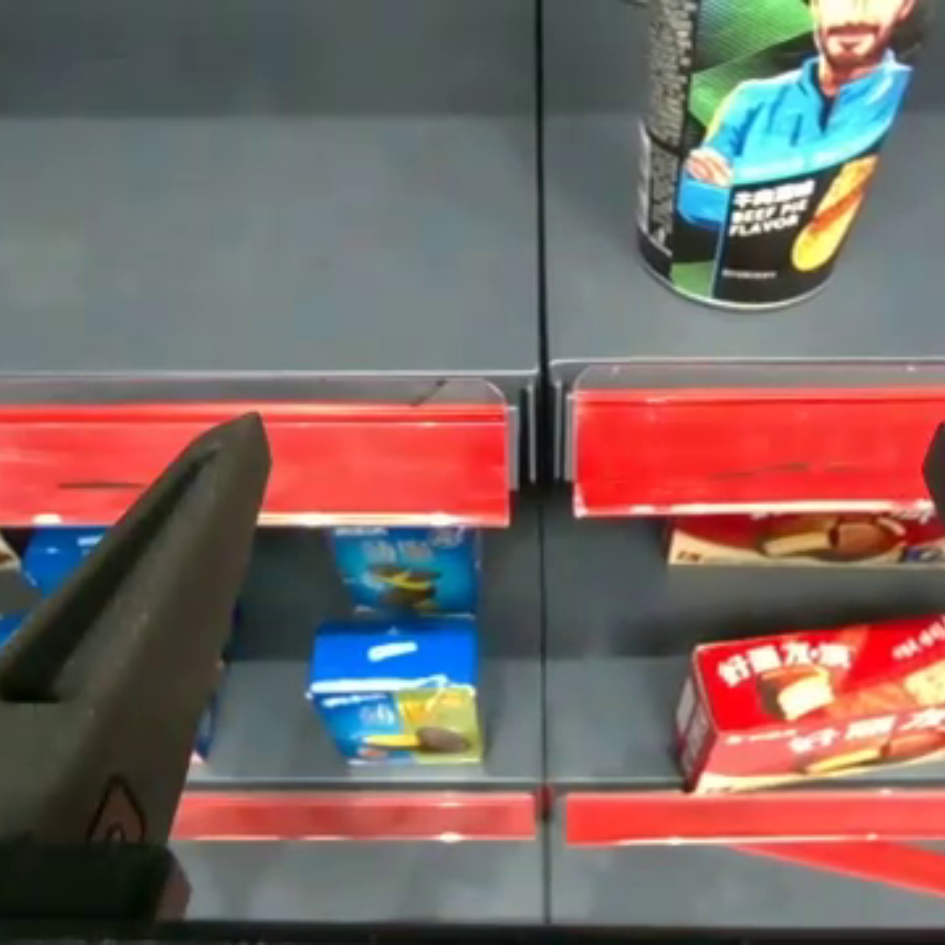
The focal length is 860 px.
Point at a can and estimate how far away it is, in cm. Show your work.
Location: (783, 74)
Edges: (640, 149), (877, 156)
Apparent size = sqrt((877 - 640)**2 + (156 - 149)**2) = 237 px
Physical size ~ 6.7 cm
Depth = focal length * physical size / apparent size = 860 * 6.7 / 237 = 24.3 cm
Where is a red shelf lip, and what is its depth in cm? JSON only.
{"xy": [1, 463], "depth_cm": 25.9}
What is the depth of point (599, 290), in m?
0.28
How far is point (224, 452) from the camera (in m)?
0.11
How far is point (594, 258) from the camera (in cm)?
29.0
